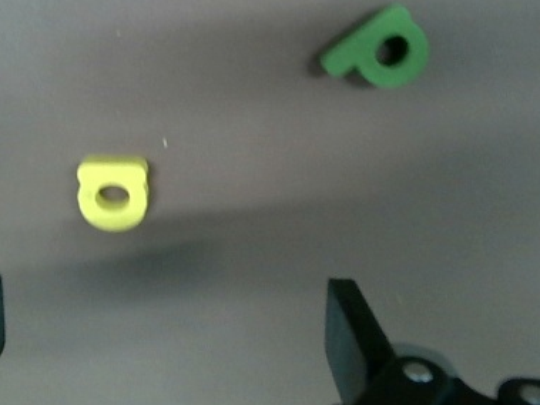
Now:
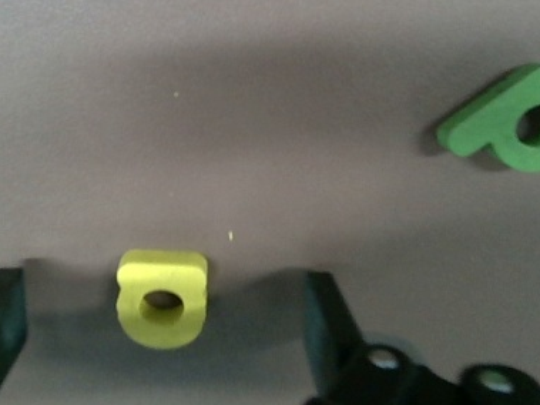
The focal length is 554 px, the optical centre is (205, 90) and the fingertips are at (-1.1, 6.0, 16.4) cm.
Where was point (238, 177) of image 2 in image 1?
[169, 97]
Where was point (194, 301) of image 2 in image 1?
[137, 193]
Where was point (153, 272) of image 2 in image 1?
[105, 171]
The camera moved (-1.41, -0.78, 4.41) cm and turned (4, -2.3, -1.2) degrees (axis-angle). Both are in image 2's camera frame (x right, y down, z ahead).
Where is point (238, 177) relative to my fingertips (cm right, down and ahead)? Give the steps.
Match in image 1: (169, 97)
Lens distortion: small
Corrected for the turn = (169, 97) rotated by (-4, 2.3, 1.2) degrees = (191, 135)
Parallax in x = 191 - 238 = -47 px
Pixels from centre = 191 - 205 = -14 px
Depth = (focal length * move right - pixels from centre * move ahead) / parallax = (554 * (-1.41) - (-14) * 4.41) / (-47) = (-781.14 - (-61.74)) / (-47) = -719.4 / (-47) = 15.3 cm
Right of the camera = (x - centre x) * depth / focal length = (238 - 205) * 15.3 / 554 = 0.9 cm
Down from the camera = (y - centre y) * depth / focal length = (177 - 90) * 15.3 / 554 = 2.4 cm
Offset = (right, down, depth) - fingertips = (0.9, 2.4, 15.3) - (-1.1, 6.0, 16.4) = (2.0, -3.6, -1.1) cm
Between the fingers? no
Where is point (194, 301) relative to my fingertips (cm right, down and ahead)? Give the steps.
Match in image 1: (137, 193)
Lens distortion: small
Corrected for the turn = (137, 193) rotated by (-4, 2.3, 1.2) degrees = (156, 232)
Parallax in y = 232 - 301 = -69 px
Pixels from centre = 232 - 90 = 142 px
Depth = (focal length * move down - pixels from centre * move ahead) / parallax = (554 * (-0.78) - 142 * 4.41) / (-69) = (-432.12 - 626.22) / (-69) = -1058.34 / (-69) = 15.3 cm
Right of the camera = (x - centre x) * depth / focal length = (194 - 205) * 15.3 / 554 = -0.3 cm
Down from the camera = (y - centre y) * depth / focal length = (301 - 90) * 15.3 / 554 = 5.8 cm
Offset = (right, down, depth) - fingertips = (-0.3, 5.8, 15.3) - (-1.1, 6.0, 16.4) = (0.8, -0.2, -1.1) cm
Between the fingers? yes
